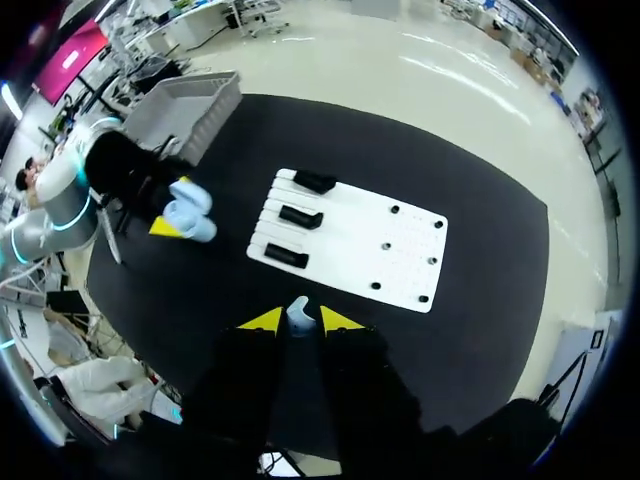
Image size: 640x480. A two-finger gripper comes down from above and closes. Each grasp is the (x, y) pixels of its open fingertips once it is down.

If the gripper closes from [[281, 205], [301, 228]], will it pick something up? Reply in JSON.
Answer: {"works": false, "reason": "finger_hits_object"}

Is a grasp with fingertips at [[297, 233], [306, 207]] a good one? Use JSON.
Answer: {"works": true}

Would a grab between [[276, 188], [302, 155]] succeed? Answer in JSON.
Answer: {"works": false, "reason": "misses"}

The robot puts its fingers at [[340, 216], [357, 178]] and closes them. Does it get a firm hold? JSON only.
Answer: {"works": false, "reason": "misses"}

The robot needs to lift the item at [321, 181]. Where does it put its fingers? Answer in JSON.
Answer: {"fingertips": [[310, 197], [320, 172]]}

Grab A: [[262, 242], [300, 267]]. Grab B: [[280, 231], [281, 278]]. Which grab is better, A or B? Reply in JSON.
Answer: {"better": "B", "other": "finger_hits_object"}

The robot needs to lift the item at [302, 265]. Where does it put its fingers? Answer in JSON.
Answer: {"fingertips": [[284, 271], [293, 245]]}

